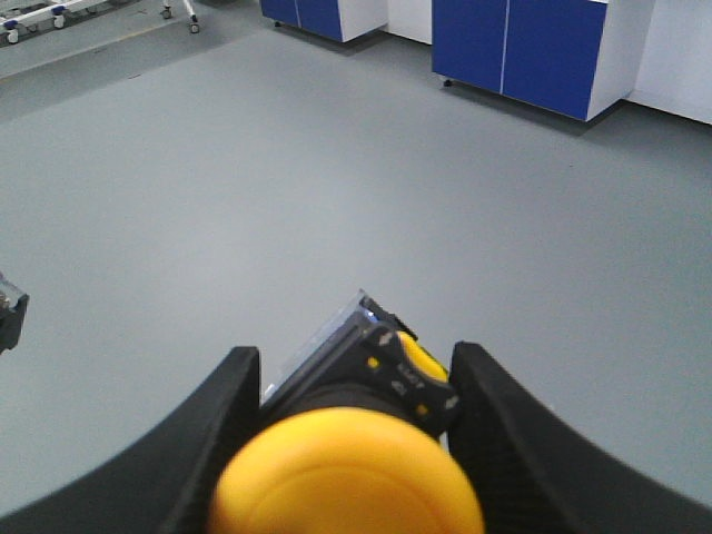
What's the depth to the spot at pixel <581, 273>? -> 154.8 centimeters
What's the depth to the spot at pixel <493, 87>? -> 232.2 centimeters
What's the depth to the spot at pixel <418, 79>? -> 269.0 centimeters
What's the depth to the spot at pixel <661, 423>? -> 118.3 centimeters
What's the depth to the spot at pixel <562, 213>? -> 176.7 centimeters
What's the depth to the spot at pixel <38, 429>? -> 131.6 centimeters
